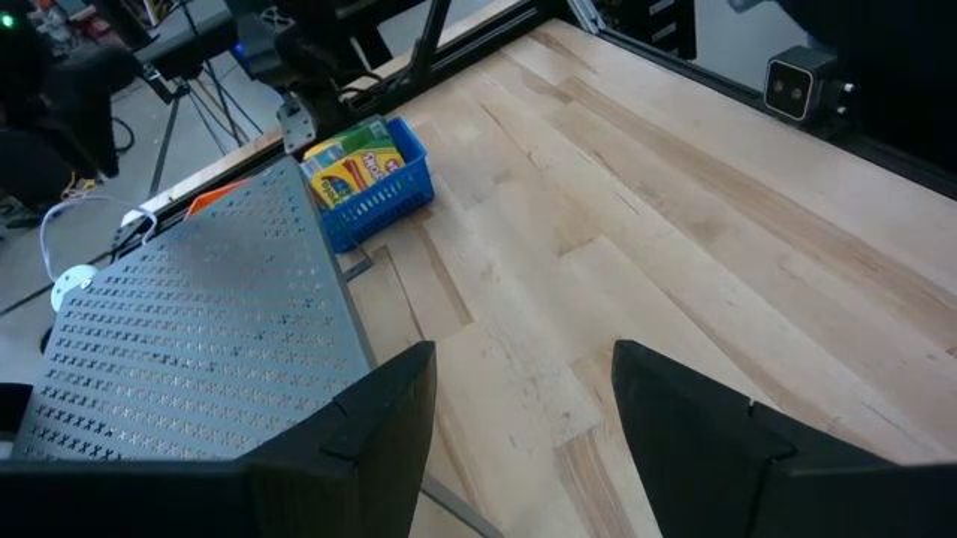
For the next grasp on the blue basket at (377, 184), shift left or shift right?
Left.

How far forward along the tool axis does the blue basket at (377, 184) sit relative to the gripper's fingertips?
38.6 cm.

